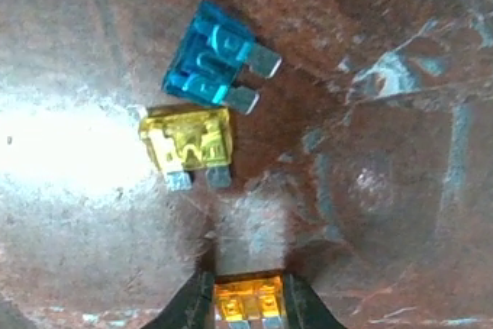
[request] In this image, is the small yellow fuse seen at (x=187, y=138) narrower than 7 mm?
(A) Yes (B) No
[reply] (B) No
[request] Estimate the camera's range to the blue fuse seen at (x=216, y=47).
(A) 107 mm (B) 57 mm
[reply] (A) 107 mm
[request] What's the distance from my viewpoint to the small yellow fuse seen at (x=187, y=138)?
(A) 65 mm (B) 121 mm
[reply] (B) 121 mm
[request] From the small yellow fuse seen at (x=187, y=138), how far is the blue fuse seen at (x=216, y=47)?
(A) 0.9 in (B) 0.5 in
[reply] (A) 0.9 in
